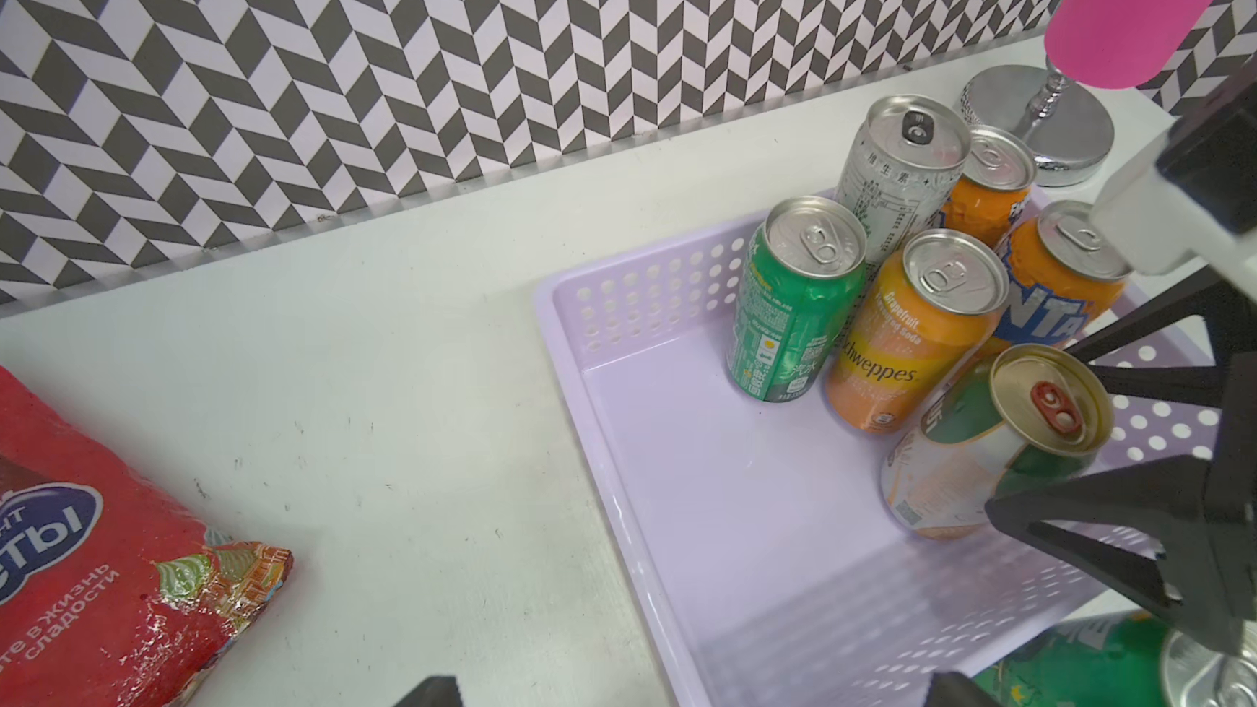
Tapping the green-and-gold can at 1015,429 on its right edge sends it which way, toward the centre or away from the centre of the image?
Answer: Toward the centre
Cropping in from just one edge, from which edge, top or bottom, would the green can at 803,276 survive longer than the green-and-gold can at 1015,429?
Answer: Bottom
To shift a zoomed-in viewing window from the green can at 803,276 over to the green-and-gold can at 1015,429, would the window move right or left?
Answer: Right
